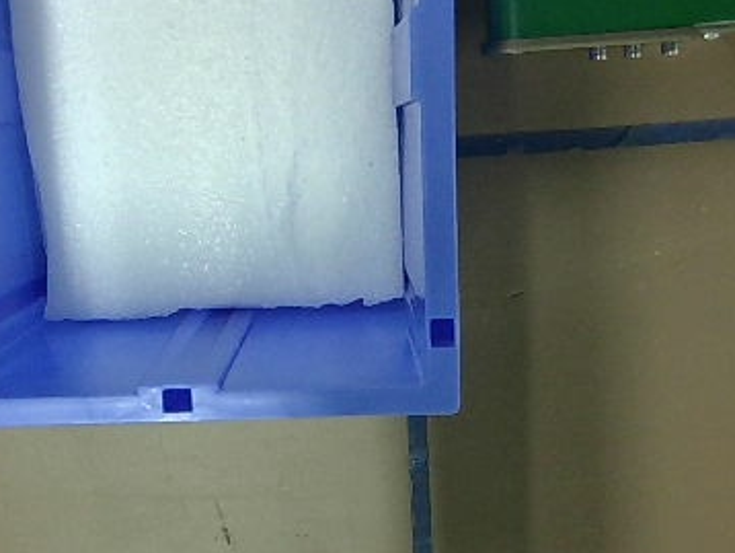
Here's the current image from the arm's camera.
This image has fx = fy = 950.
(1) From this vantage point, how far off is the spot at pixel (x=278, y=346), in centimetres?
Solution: 38.8 centimetres.
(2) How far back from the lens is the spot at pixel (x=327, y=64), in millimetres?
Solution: Looks like 412 millimetres.
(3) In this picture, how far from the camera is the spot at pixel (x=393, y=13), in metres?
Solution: Around 0.409 metres.
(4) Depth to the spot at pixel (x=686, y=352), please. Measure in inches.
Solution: Around 18.7 inches.
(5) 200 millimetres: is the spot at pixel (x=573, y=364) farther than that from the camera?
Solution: Yep.
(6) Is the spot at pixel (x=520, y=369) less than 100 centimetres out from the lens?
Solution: Yep.
